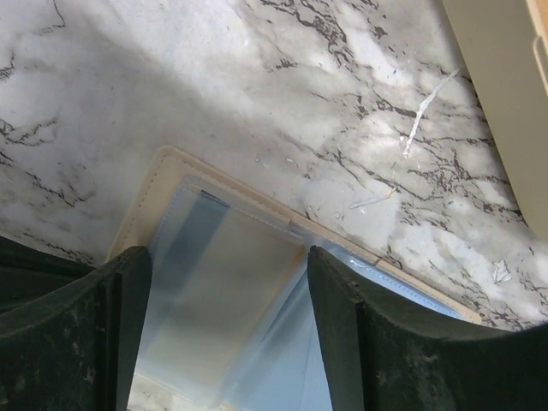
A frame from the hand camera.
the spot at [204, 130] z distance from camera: 14.5 centimeters
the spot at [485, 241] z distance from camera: 16.9 centimeters
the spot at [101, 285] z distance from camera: 9.7 centimeters
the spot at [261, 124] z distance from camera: 14.7 centimeters
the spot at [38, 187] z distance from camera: 14.6 centimeters
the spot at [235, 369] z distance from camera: 17.7 centimeters
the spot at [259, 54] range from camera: 13.9 centimeters
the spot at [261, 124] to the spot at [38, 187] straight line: 9.6 centimeters
